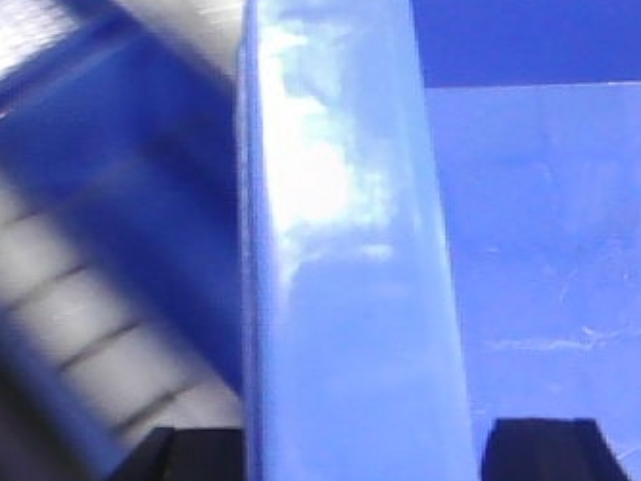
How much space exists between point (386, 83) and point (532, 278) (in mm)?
192

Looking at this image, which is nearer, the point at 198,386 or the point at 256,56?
the point at 256,56

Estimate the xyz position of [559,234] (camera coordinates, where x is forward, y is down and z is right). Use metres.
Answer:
(0.304, -0.002, 0.077)

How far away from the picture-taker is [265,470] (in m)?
0.094

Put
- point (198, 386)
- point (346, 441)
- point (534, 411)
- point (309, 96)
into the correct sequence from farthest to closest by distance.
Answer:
1. point (198, 386)
2. point (534, 411)
3. point (309, 96)
4. point (346, 441)

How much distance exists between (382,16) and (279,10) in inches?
0.54

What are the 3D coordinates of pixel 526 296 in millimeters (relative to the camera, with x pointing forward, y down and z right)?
(295, 17, 65)

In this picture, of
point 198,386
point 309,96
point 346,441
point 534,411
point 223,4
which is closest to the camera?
point 346,441

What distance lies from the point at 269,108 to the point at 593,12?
0.683 ft

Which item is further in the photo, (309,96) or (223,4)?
(223,4)

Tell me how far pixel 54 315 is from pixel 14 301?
0.78 inches

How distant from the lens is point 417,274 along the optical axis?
0.350ft

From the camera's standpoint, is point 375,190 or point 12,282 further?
point 12,282

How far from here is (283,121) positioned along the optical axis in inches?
4.53

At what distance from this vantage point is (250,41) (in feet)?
0.405

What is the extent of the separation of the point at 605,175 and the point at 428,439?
0.779 feet

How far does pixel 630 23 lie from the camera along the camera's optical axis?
30.1cm

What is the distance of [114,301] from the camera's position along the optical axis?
0.389 metres

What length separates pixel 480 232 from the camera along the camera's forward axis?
30.2 cm

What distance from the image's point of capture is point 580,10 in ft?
0.958

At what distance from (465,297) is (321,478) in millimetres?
205

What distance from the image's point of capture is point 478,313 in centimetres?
29.2

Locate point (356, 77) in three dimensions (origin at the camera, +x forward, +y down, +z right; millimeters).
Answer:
(118, -20, 4)
